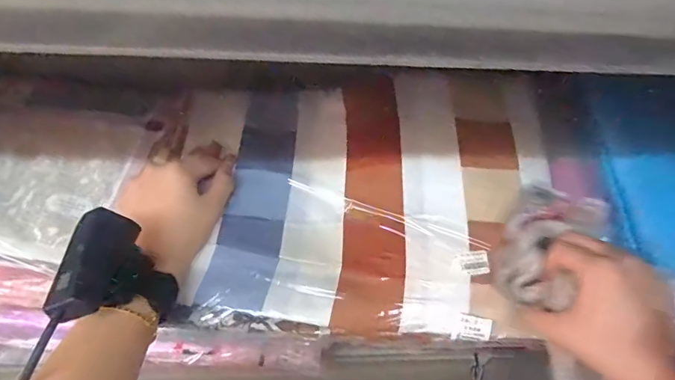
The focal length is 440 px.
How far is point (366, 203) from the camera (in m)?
0.379
